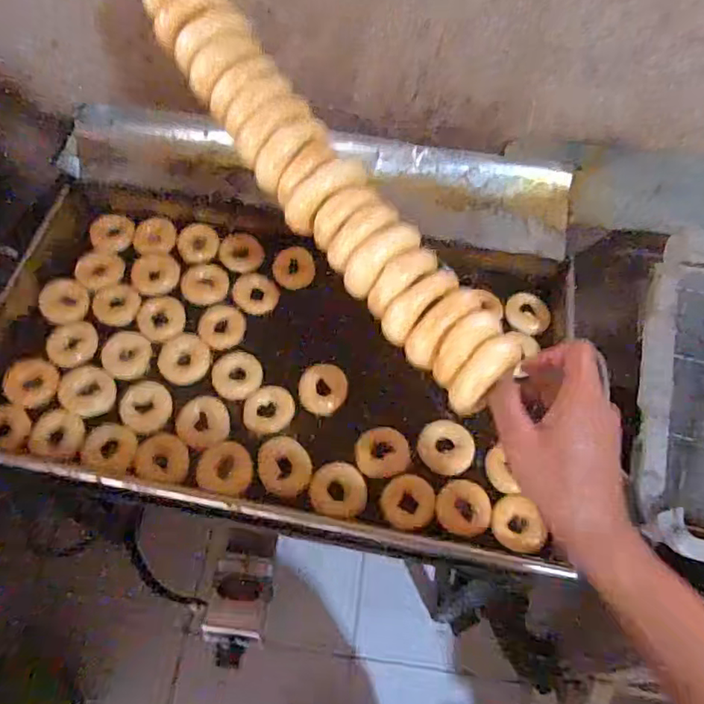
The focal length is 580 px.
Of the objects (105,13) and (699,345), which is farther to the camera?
(699,345)

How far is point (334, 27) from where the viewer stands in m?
0.752

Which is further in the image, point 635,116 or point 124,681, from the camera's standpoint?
point 124,681

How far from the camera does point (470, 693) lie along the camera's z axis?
142.2 centimetres

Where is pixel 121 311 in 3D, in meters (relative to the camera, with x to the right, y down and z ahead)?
(-0.368, -0.066, 0.920)

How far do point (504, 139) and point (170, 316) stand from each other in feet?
1.961

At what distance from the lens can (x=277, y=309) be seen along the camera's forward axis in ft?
3.049

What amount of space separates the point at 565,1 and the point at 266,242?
1.811ft

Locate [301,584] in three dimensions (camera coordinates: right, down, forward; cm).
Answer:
(-12.8, 58.3, 149.3)

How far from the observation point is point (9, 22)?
80.6cm

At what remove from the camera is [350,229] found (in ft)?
1.581

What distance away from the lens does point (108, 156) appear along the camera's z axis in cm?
94.7

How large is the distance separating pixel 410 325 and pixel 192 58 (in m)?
0.306

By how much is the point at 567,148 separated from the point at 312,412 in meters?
0.568

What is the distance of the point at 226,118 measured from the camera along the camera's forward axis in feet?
1.671

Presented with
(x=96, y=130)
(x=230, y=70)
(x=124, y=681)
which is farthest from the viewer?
(x=124, y=681)

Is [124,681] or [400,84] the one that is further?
[124,681]

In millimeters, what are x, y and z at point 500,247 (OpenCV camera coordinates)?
(238, -169, 929)

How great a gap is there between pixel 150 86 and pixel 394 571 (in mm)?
1245

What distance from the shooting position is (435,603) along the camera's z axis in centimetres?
150.7

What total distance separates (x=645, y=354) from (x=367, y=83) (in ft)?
1.849

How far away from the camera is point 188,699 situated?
1.379m

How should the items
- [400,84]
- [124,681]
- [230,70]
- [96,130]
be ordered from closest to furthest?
[230,70], [400,84], [96,130], [124,681]
